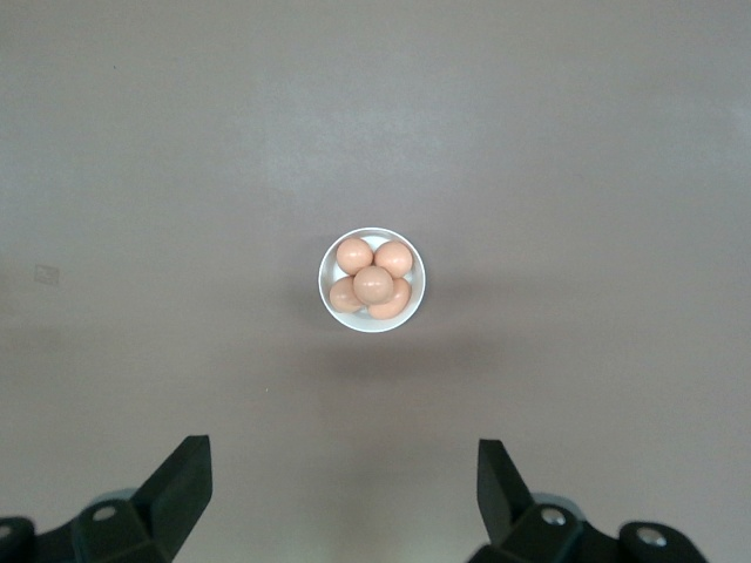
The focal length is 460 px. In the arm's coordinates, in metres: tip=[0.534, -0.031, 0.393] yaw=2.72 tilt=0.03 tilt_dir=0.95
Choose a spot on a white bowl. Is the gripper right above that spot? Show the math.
White bowl: pixel (360, 321)
Spot straight below the gripper: (367, 293)
Gap right in the image ≈ -0.009 m
Gap up in the image ≈ -0.038 m
Image right, in the arm's axes = (cos(yaw), sin(yaw)) = (cos(2.72), sin(2.72)) = (-0.912, 0.409)
Image up, in the arm's axes = (-sin(yaw), cos(yaw)) = (-0.409, -0.912)
Move = gap right · image right + gap up · image up = -0.009 · (-0.912, 0.409) + (-0.038) · (-0.409, -0.912) = (0.024, 0.031) m
Goal = tip + move = (0.534, -0.031) + (0.024, 0.031) = (0.558, 0.000) m
Distance to move = √(0.024² + 0.031²) = 0.039 m
Lined up (within 0.02 m)? 0.039 ≥ 0.02, so no
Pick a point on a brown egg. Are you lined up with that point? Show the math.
Brown egg: pixel (373, 284)
Spot straight below the gripper: (367, 293)
Gap right in the image ≈ 0.007 m
Gap up in the image ≈ 0.010 m
Image right, in the arm's axes = (cos(yaw), sin(yaw)) = (cos(2.72), sin(2.72)) = (-0.912, 0.409)
Image up, in the arm's axes = (-sin(yaw), cos(yaw)) = (-0.409, -0.912)
Move = gap right · image right + gap up · image up = 0.007 · (-0.912, 0.409) + 0.010 · (-0.409, -0.912) = (-0.010, -0.006) m
Goal = tip + move = (0.534, -0.031) + (-0.010, -0.006) = (0.524, -0.037) m
Distance to move = √((-0.010)² + (-0.006)²) = 0.012 m
Lined up (within 0.02 m)? 0.012 < 0.02, so yes
